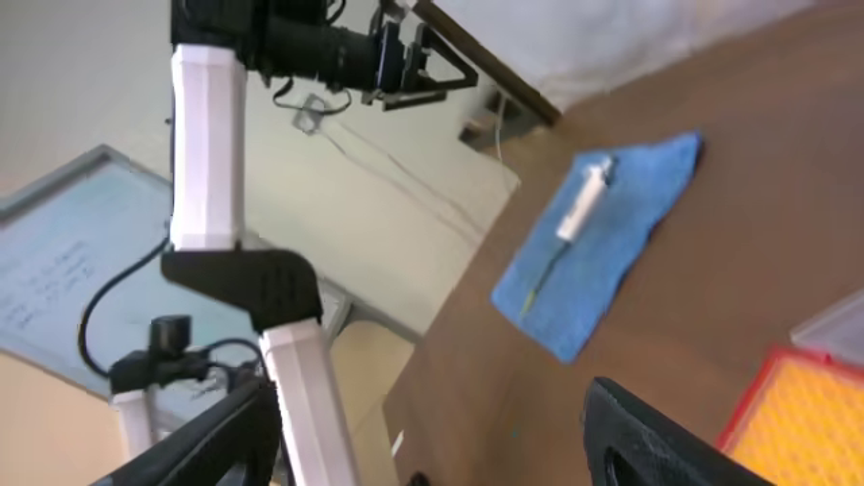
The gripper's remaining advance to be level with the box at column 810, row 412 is 3.5 inches.
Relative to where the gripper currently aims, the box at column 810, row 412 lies 7.5 inches right and 4.0 inches down.
